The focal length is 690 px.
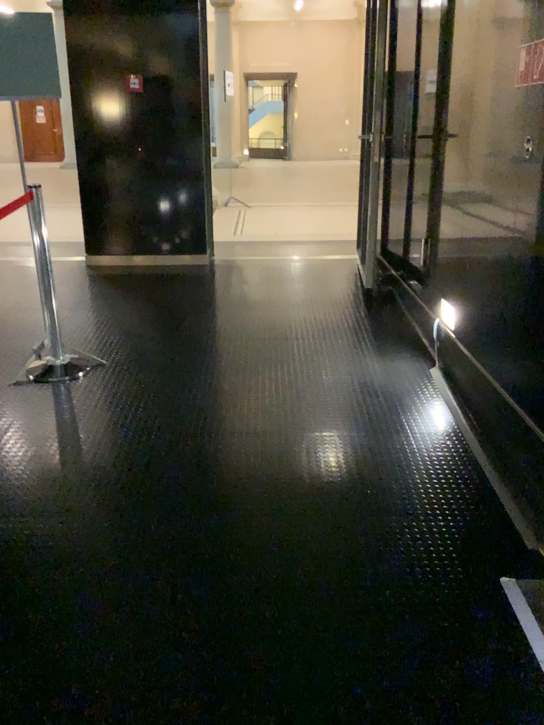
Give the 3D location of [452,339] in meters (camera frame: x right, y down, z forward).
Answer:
(0.92, -0.12, 3.56)

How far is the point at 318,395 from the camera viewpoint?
11.6 ft

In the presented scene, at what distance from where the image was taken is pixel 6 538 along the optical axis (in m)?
2.43

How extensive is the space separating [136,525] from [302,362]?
1712 mm

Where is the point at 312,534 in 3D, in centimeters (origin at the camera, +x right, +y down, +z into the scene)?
(14, 61, 247)

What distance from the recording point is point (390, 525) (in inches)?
99.2

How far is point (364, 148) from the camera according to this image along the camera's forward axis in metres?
4.74

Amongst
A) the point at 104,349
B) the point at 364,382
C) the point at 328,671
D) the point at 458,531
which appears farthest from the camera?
the point at 104,349

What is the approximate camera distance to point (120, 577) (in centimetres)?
225

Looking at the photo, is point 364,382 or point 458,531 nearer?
point 458,531

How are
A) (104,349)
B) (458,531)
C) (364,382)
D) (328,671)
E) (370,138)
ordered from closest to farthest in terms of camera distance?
1. (328,671)
2. (458,531)
3. (364,382)
4. (104,349)
5. (370,138)

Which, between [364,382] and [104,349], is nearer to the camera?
[364,382]

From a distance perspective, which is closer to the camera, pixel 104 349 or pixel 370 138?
pixel 104 349

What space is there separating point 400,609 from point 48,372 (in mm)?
2403

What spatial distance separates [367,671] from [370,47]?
394 centimetres

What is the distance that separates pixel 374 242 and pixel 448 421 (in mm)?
1958

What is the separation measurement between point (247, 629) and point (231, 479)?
0.80 metres

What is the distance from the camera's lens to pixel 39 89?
3374mm

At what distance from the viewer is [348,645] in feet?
6.61

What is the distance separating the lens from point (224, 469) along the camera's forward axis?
2.85 metres

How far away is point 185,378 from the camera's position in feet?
12.4

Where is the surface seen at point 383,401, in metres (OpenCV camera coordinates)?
(0.55, 0.19, 3.44)

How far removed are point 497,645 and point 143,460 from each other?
157 centimetres
